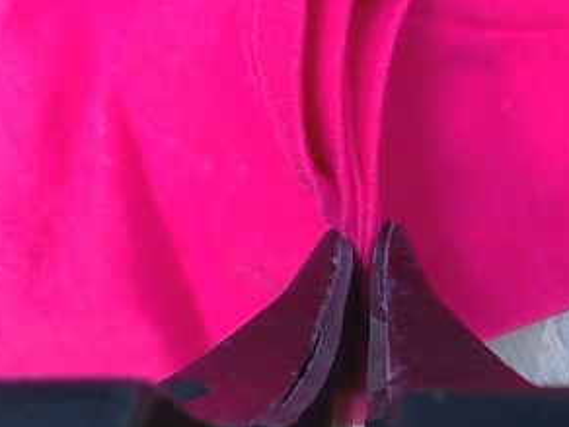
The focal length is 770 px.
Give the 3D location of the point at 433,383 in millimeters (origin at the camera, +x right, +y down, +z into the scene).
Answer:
(15, 16, 76)

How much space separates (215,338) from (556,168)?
93 millimetres

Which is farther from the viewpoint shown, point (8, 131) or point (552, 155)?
point (8, 131)

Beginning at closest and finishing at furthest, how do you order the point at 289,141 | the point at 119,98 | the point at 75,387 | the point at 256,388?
the point at 75,387, the point at 256,388, the point at 289,141, the point at 119,98

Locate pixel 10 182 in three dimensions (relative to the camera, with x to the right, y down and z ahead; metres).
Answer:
(-0.066, -0.008, 0.198)

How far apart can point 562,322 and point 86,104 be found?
0.423 ft

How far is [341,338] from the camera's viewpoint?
9.2 cm

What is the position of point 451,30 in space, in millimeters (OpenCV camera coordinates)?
(38, -42, 171)

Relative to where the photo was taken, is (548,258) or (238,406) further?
(548,258)

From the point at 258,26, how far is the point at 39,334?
0.307ft

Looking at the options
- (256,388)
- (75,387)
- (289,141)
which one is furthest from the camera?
(289,141)

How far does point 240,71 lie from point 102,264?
58 millimetres

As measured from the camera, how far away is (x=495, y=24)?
0.553 ft

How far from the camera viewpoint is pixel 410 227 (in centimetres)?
18.2

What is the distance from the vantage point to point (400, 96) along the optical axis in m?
0.177

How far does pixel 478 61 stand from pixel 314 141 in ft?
0.141

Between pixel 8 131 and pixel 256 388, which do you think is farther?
pixel 8 131

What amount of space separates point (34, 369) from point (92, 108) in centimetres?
6.6

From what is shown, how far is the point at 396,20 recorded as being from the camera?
165 mm

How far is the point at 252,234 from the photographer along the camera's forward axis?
0.192 meters

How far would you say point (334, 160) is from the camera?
164 millimetres

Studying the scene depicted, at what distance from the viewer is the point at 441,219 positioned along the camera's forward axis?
181mm

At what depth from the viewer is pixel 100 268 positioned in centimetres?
19.7
